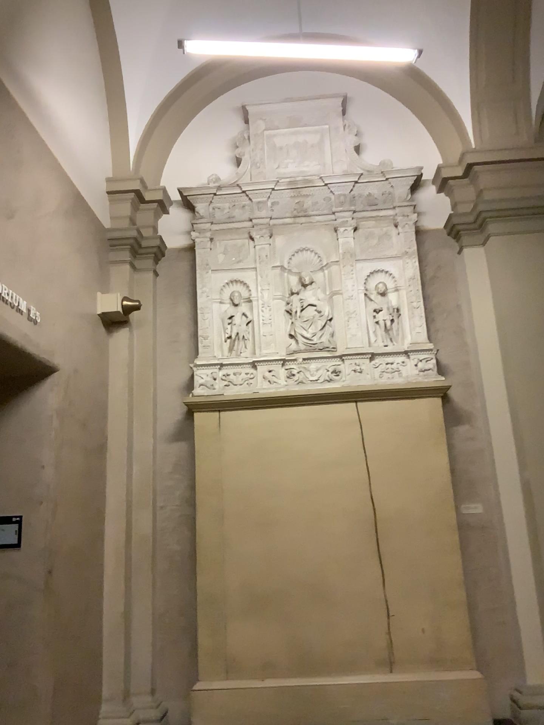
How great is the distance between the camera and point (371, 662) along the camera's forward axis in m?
4.64

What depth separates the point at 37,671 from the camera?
368cm

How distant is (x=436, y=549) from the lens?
15.9 feet

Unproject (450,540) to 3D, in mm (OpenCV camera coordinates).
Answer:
(1444, 1497, 4859)

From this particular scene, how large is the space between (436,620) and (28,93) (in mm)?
4784

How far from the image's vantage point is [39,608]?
381 centimetres

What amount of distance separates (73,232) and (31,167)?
801mm

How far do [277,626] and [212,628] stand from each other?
523mm

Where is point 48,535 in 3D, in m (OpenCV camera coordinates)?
(-1.47, 1.19, 4.00)

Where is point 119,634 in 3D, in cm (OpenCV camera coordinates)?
(-119, 220, 475)

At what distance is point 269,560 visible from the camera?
490 centimetres

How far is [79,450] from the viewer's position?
4375 millimetres

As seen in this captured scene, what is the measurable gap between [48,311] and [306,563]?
9.12ft

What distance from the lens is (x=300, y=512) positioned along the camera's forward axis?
4.98 metres

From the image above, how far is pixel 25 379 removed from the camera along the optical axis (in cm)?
408

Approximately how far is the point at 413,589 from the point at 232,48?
414 centimetres

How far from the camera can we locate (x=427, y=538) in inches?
191
